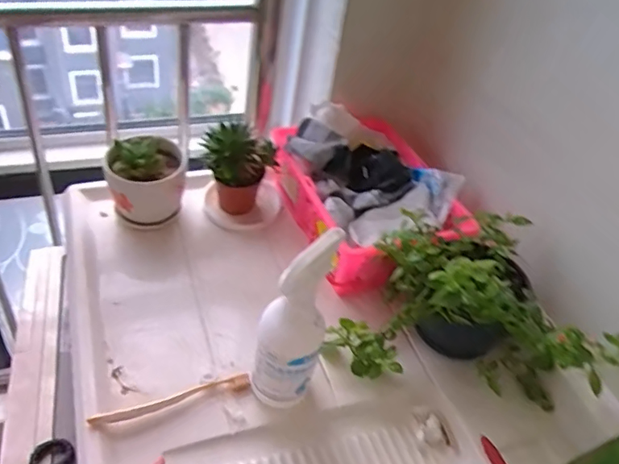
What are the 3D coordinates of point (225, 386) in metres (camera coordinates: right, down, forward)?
(-0.101, 0.185, 0.644)

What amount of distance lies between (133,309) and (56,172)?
0.317m

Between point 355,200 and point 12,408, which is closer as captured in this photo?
point 12,408

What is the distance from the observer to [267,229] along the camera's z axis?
0.870 m

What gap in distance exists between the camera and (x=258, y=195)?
89.2 centimetres

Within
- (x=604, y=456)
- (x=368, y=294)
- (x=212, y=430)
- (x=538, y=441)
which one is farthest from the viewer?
(x=368, y=294)

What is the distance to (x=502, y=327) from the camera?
2.123ft

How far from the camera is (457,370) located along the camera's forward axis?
0.723 m

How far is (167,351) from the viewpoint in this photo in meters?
0.677

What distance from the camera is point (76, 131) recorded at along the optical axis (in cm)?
98.2

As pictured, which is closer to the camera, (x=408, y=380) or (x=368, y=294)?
(x=408, y=380)

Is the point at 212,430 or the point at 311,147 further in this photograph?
the point at 311,147

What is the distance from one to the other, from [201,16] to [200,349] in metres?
0.460

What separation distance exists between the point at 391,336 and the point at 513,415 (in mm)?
177

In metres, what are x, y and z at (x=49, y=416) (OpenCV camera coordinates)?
(-0.327, 0.233, 0.663)

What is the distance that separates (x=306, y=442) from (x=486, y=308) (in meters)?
0.257

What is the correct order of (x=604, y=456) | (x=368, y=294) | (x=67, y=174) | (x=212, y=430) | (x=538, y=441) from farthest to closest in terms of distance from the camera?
1. (x=67, y=174)
2. (x=368, y=294)
3. (x=538, y=441)
4. (x=212, y=430)
5. (x=604, y=456)

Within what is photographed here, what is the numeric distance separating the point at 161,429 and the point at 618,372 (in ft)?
1.756

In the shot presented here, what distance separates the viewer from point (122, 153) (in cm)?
77.8

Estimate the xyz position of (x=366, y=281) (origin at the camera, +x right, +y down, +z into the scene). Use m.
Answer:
(0.080, 0.070, 0.780)

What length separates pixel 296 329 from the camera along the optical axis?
1.779ft

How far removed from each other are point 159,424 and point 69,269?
31.1 centimetres

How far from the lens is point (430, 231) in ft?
2.370
